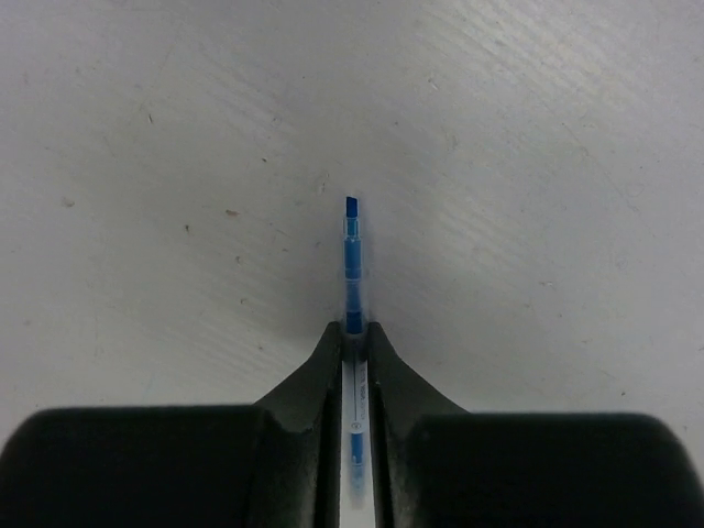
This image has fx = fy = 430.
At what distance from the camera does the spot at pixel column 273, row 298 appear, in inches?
The spot at pixel column 273, row 298 has a depth from the camera of 5.7 in.
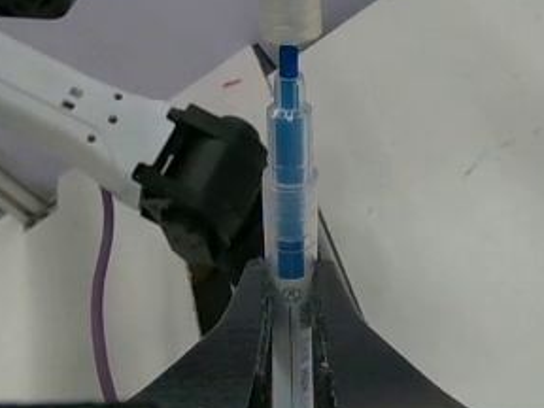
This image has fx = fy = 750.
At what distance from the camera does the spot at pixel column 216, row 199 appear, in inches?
The spot at pixel column 216, row 199 has a depth from the camera of 18.7 in.
